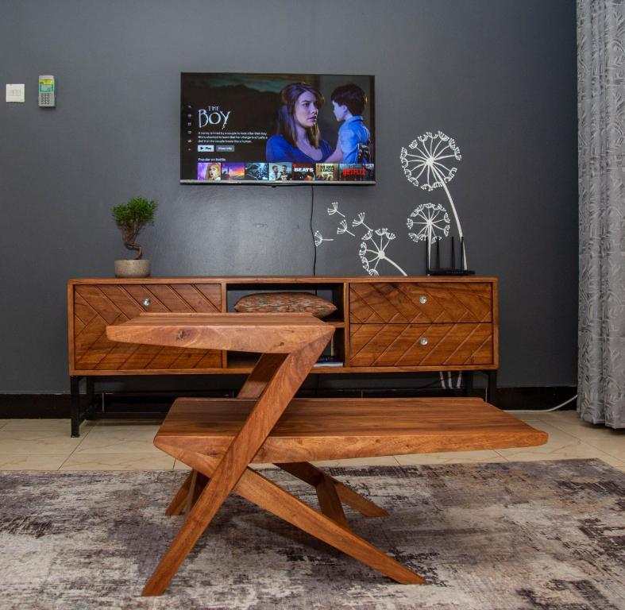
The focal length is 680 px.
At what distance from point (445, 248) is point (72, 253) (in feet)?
6.28

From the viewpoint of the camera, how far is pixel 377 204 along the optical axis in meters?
3.52

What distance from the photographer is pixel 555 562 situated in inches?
65.9

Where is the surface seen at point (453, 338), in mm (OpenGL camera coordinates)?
(648, -155, -3104)

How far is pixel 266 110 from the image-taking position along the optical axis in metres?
3.39

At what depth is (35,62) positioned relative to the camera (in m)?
3.39

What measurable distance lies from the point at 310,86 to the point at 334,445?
7.79ft

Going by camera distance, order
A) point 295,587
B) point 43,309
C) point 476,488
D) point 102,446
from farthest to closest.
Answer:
1. point 43,309
2. point 102,446
3. point 476,488
4. point 295,587

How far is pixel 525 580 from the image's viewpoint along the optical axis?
1586 millimetres

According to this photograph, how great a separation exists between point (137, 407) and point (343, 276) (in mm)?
1233

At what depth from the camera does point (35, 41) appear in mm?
3387

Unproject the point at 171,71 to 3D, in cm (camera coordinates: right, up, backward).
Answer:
(-72, 118, -344)

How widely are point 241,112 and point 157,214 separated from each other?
26.3 inches

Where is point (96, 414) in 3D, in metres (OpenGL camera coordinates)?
(-1.02, -0.51, -3.19)

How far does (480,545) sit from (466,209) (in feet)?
7.00

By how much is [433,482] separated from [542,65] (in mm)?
2403

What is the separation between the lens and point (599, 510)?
2039 mm

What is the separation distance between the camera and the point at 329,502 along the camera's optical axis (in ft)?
5.69

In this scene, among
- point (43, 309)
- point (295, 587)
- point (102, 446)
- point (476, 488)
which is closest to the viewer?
point (295, 587)

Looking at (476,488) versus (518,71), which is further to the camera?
(518,71)

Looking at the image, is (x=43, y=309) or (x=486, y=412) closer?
(x=486, y=412)

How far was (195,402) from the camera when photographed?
1.95 meters

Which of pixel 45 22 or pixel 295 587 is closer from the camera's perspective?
pixel 295 587
